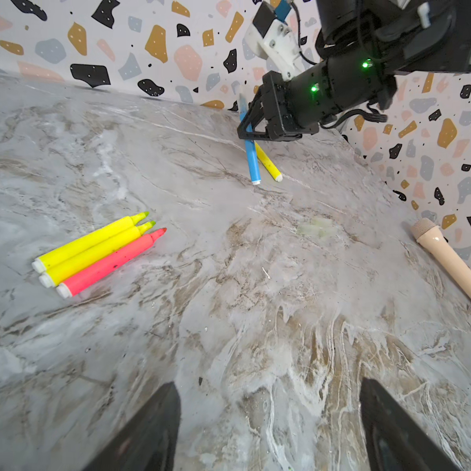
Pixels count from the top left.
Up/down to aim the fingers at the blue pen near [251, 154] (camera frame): up
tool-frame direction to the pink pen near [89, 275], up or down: down
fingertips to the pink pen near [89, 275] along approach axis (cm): 15.5
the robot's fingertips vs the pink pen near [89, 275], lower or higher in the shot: lower
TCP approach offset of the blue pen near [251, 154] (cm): 39.4
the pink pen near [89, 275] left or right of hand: left
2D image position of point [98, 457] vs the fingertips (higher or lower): lower
